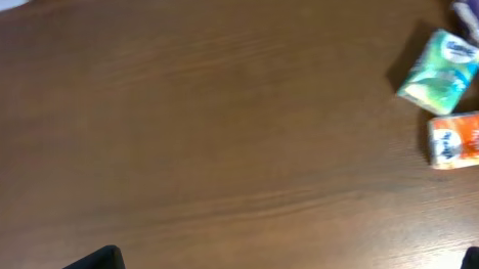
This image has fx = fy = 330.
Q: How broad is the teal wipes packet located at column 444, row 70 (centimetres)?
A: Approximately 5.4 centimetres
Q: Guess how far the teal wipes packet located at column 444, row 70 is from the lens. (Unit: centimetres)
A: Approximately 33.0 centimetres
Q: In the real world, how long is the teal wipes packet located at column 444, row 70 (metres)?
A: Approximately 0.077 metres
